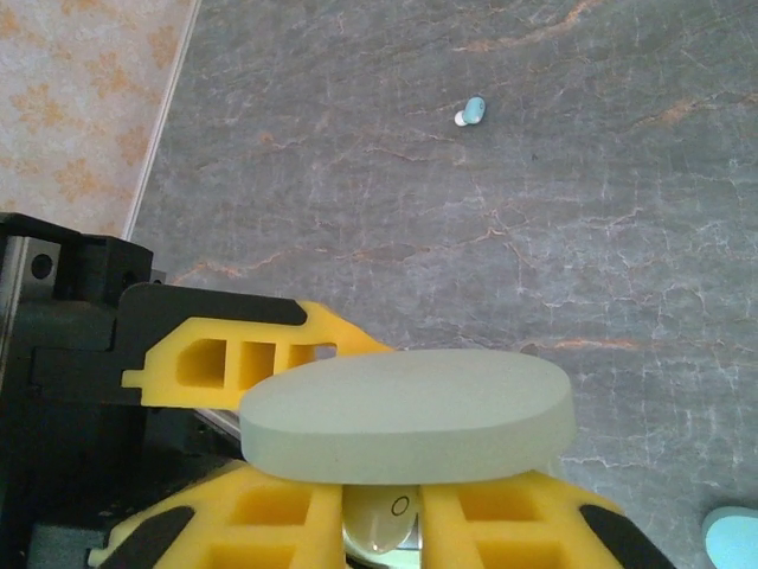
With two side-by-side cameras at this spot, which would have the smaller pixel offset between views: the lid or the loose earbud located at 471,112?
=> the loose earbud
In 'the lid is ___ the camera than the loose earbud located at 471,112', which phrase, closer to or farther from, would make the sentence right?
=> closer to
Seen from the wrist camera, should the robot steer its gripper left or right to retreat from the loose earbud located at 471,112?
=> left
